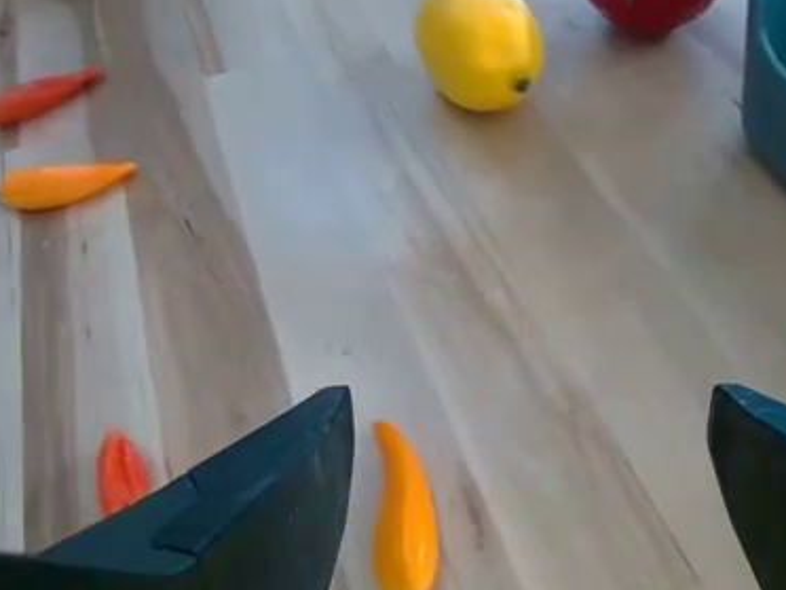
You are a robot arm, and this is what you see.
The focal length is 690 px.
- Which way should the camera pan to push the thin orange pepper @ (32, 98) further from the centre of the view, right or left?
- Right
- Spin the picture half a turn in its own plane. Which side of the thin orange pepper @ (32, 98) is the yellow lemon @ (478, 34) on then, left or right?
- Left
